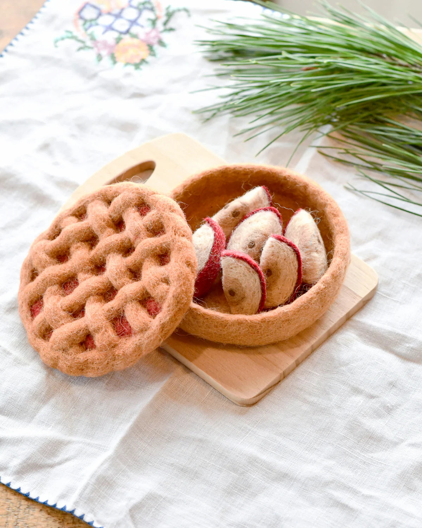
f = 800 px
(1) Grasp planning: width of the felt pie lid at [107, 280]?
Solution: 13.9 centimeters
(2) Grasp planning: width of the felt pie dish at [287, 202]?
Solution: 12.8 centimeters
(3) Report the point-to-point distance between the felt pie dish at [287, 202] and the felt apple slice at [208, 254].
Solution: 10.0 centimeters
